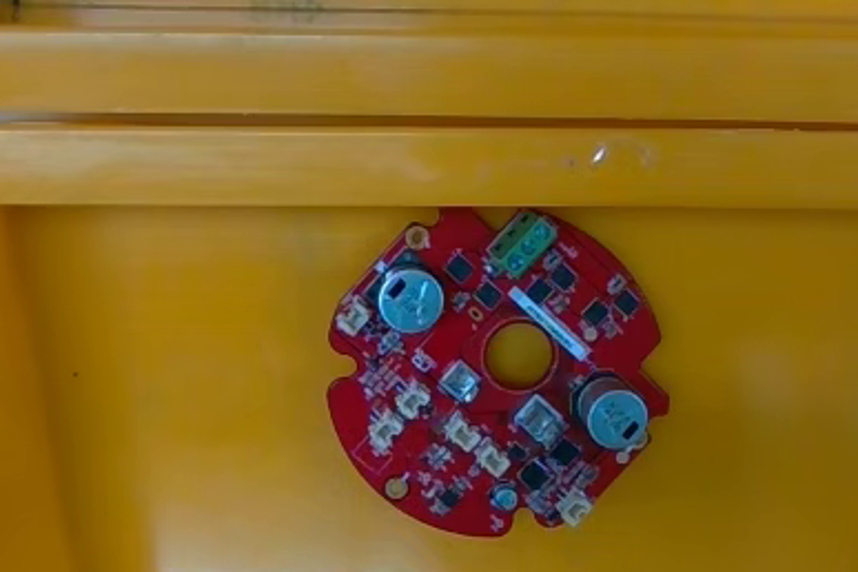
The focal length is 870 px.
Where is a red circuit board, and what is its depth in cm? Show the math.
Location: (397, 422)
Edge pixels: (382, 495), (605, 251)
Apparent span = √((605 - 382)² + (495 - 251)²) = 331 px
Real span ≈ 9.0 cm
Distance = focal length × real span / apparent span = 870 × 9.0 / 331 = 23.7 cm
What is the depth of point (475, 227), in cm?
22.8
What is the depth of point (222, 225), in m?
0.231
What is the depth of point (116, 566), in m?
0.264
